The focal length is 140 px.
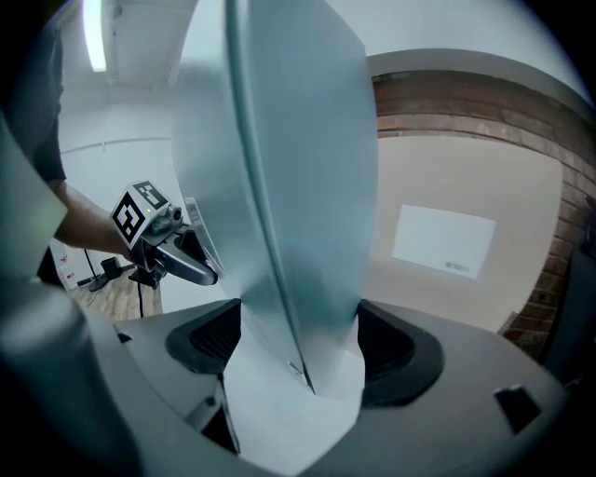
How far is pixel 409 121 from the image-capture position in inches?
11.87

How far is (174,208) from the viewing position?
0.181 m

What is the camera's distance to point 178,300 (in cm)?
30.8

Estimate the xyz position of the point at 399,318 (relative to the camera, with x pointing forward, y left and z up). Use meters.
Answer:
(0.050, -0.045, -0.038)

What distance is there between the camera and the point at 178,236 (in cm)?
18.3

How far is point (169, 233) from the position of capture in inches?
6.67

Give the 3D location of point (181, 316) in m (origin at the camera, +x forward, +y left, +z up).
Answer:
(0.047, 0.053, -0.037)

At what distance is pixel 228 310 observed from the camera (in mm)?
66

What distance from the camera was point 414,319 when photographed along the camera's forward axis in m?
0.045

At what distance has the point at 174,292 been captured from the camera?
0.337 metres

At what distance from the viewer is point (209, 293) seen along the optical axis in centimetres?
35.4
